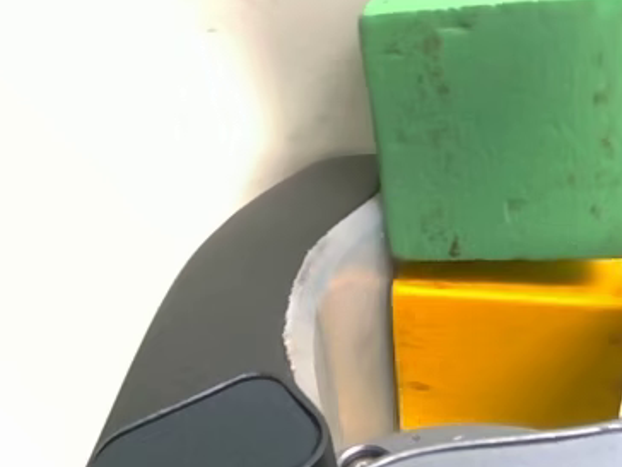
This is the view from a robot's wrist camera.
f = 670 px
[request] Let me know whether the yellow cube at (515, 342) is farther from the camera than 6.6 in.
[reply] no
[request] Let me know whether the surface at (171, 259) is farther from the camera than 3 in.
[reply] yes
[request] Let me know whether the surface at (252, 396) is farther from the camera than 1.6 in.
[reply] yes
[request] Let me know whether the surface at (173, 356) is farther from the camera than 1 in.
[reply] yes
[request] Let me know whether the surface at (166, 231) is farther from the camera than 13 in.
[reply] no
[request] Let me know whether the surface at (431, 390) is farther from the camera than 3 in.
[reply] yes
